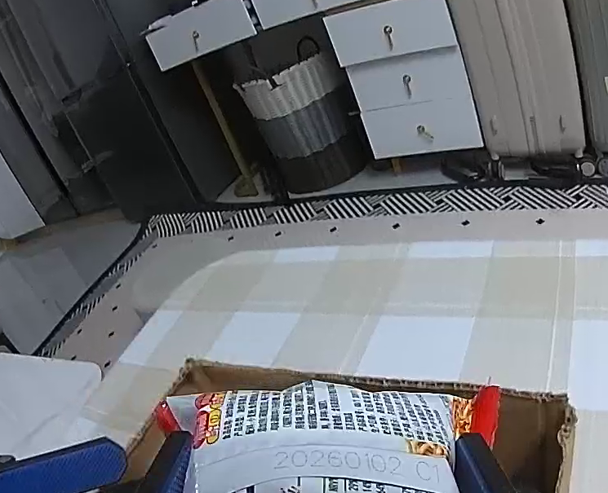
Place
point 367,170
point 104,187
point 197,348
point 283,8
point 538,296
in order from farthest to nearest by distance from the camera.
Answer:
point 104,187 > point 367,170 > point 283,8 > point 197,348 > point 538,296

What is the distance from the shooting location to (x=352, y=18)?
1.619 meters

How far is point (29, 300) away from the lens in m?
2.413

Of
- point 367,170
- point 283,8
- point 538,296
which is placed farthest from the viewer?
point 367,170

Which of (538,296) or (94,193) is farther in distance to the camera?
(94,193)

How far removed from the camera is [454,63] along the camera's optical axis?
1.584 meters

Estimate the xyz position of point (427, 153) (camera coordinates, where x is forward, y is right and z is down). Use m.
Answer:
(1.848, 0.462, -0.361)

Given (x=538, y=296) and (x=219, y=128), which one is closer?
(x=538, y=296)

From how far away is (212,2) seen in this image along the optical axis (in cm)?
171.3

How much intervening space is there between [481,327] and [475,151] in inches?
61.37

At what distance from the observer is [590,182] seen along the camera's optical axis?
147.7 cm

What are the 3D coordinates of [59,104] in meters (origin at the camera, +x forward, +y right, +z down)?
(2.404, -1.305, -0.803)

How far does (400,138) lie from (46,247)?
242.4 cm

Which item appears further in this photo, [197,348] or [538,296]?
[197,348]

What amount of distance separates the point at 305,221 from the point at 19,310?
165.2cm

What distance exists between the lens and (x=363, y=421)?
10.9 cm

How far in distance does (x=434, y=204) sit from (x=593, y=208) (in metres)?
0.542

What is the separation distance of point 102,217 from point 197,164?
0.953 metres

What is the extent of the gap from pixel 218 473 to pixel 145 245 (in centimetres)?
234.6

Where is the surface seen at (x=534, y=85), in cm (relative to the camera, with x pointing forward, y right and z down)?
(150.9, 76.0, -56.8)

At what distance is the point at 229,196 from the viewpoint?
2393 mm

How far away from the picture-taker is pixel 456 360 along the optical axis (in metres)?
0.351

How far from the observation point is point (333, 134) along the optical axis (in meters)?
2.000
